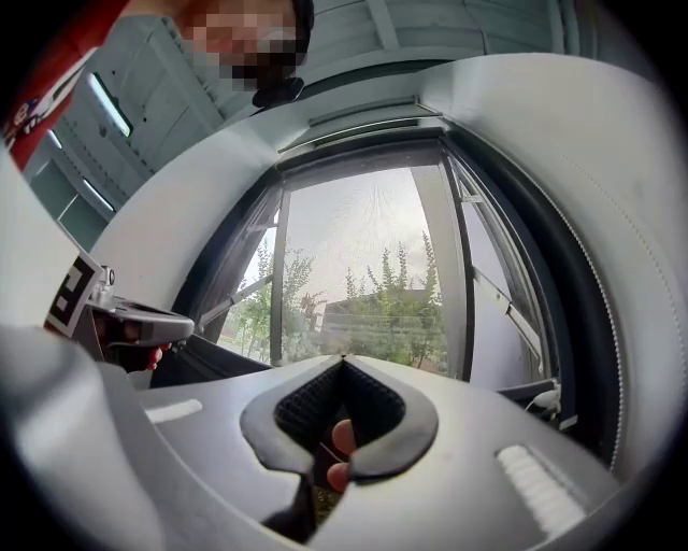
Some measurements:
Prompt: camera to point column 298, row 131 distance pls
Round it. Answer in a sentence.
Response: Looking through the camera, point column 298, row 131 is about 77 cm away.

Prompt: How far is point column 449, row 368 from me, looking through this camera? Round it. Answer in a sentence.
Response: Point column 449, row 368 has a depth from the camera of 42 cm.

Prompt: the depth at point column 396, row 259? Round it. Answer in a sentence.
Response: In camera coordinates, point column 396, row 259 has a depth of 52 cm.

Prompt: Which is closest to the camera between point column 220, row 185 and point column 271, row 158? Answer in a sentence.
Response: Weighing point column 220, row 185 against point column 271, row 158 for camera distance, the nearer is point column 220, row 185.

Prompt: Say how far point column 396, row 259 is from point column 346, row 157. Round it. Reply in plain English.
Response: Straight-line distance, point column 396, row 259 to point column 346, row 157: 42 cm.

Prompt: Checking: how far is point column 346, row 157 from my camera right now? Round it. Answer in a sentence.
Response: The range from the camera to point column 346, row 157 is 53 cm.

